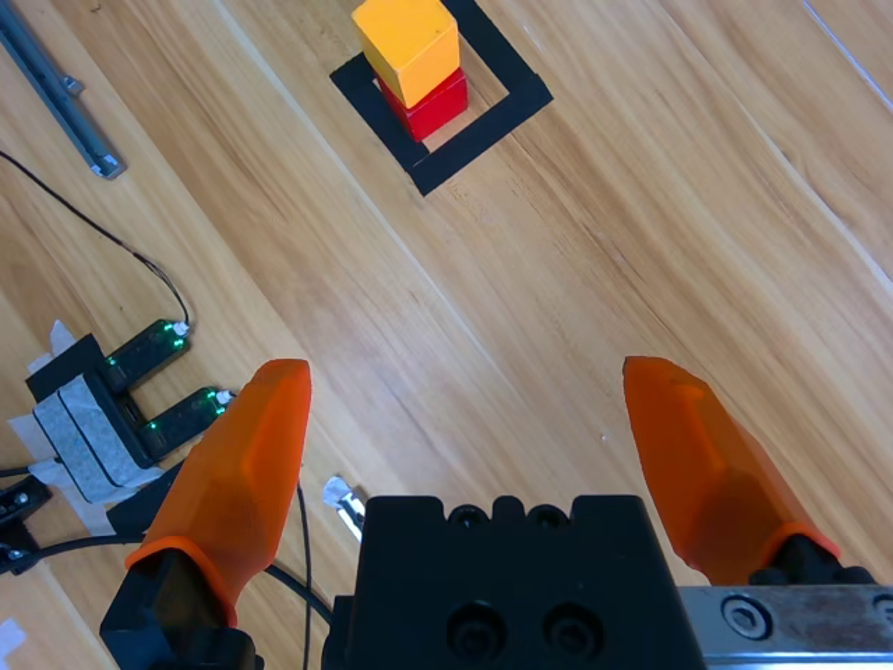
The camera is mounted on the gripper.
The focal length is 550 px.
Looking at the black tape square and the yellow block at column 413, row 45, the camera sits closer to the yellow block.
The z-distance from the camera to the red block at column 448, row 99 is 12.5 inches.
